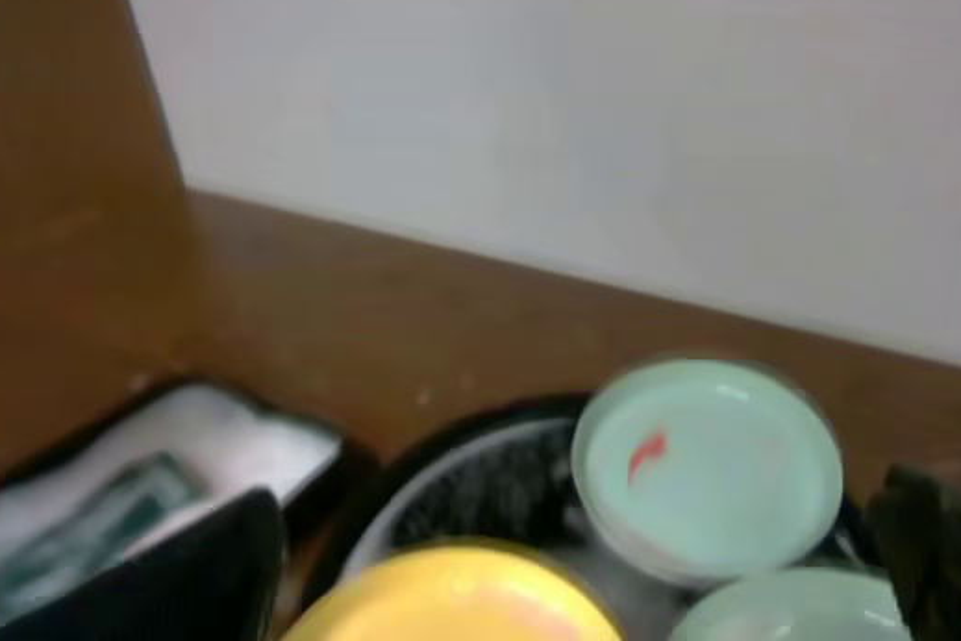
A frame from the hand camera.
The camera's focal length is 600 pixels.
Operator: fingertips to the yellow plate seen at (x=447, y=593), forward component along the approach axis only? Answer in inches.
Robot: about 7.1 in
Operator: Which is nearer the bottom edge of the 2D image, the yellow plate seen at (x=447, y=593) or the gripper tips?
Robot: the yellow plate seen at (x=447, y=593)
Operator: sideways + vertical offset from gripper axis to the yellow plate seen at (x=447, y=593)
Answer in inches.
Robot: left 2.8 in; down 9.2 in
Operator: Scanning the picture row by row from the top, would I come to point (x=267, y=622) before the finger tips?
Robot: no
